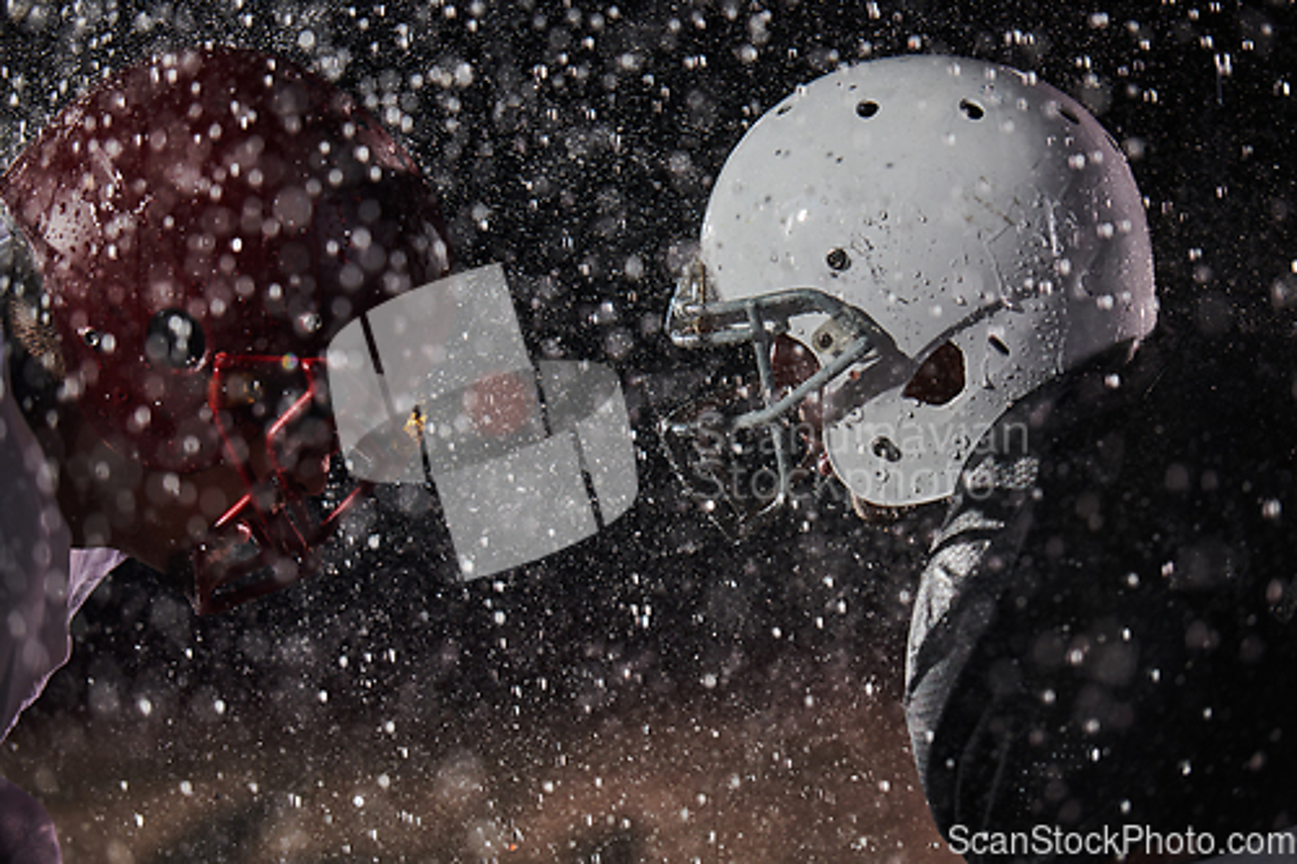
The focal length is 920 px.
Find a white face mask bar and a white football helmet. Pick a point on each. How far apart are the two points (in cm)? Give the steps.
White face mask bar: pixel (776, 406), depth ≈ 55.3 cm
White football helmet: pixel (919, 260), depth ≈ 54.1 cm
Gap in the image plane ≈ 11.9 cm
Depth gap = 55.3 - 54.1 = 1.2 cm
Distance = √(gap in the image plane² + depth gap²) = √(11.9² + 1.2²) = 12.0 cm
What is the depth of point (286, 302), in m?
0.488
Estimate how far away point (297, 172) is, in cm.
48.4
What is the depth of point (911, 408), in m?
0.566
